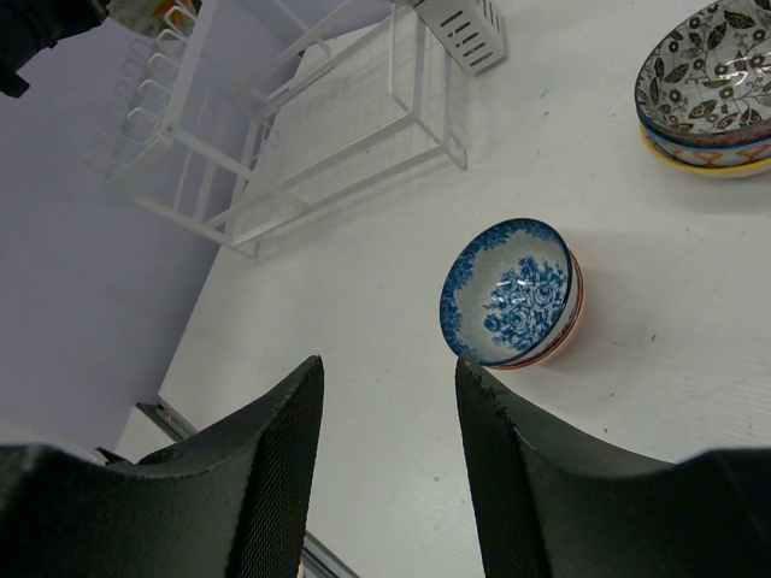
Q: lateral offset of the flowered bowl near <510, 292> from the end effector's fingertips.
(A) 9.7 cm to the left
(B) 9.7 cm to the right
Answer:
(B)
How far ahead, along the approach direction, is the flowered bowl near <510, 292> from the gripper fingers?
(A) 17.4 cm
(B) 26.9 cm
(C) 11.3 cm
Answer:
(A)
